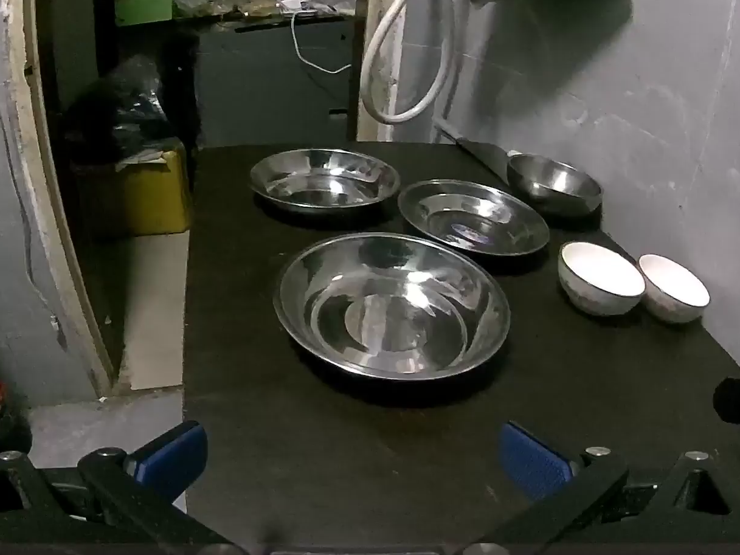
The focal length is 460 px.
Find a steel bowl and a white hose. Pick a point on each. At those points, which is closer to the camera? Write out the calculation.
Steel bowl: pixel (383, 306), depth ≈ 32.0 cm
White hose: pixel (397, 7), depth ≈ 72.4 cm
Comparison: 32.0 < 72.4
Closer: steel bowl
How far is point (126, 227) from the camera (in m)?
1.720
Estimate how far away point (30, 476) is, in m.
0.072
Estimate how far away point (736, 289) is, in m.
0.320
